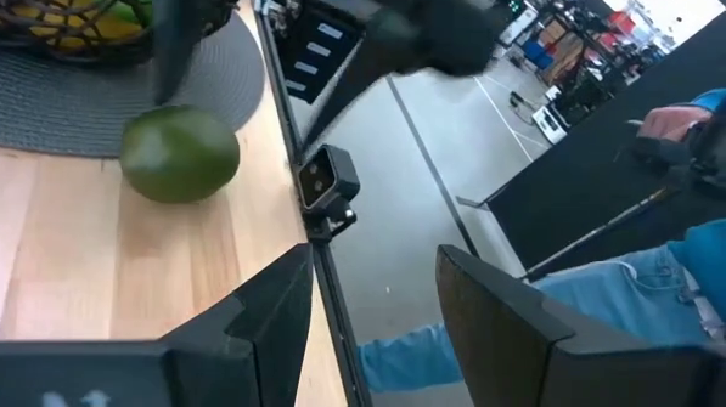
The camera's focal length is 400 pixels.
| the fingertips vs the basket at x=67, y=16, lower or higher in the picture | lower |
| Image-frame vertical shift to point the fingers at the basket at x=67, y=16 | up |
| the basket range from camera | 28.4 centimeters |
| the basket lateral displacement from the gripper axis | left 21.0 centimeters |
